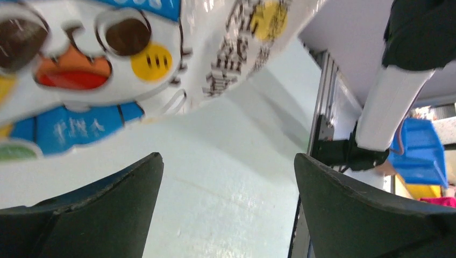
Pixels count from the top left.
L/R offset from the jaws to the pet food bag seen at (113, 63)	left by 6.0 cm
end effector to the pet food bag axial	2.5 cm
